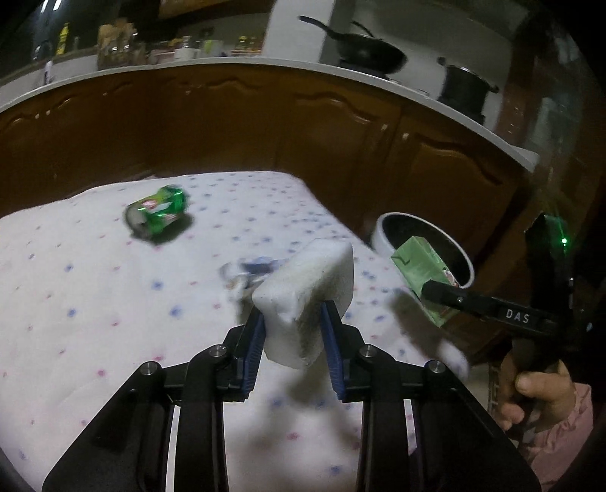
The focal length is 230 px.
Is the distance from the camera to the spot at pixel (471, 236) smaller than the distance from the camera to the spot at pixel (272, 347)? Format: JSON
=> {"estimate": false}
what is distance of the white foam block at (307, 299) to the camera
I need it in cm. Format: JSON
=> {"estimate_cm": 10.6}
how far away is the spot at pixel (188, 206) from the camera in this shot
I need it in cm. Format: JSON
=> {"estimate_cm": 33.8}
